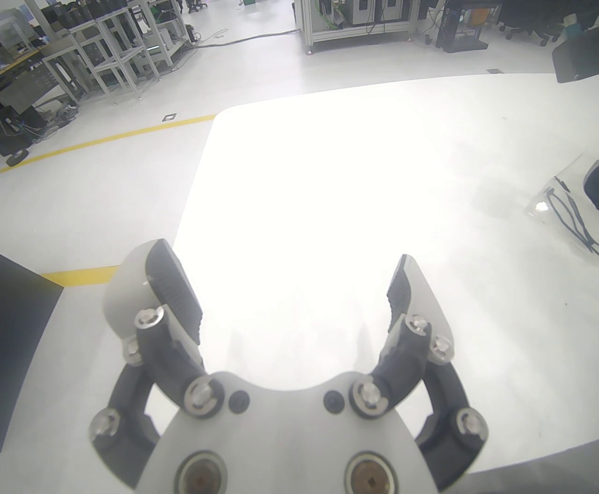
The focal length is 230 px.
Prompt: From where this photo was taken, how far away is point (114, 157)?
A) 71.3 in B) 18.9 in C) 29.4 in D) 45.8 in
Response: A)

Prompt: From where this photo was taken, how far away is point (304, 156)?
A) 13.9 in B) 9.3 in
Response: A)

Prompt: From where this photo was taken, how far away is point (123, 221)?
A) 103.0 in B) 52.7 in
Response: B)

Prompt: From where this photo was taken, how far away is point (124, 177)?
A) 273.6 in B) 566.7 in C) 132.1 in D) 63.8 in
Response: D)

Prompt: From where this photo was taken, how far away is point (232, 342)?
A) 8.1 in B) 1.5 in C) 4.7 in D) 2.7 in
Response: A)

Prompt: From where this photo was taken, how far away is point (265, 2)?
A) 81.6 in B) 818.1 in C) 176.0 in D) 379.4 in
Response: C)

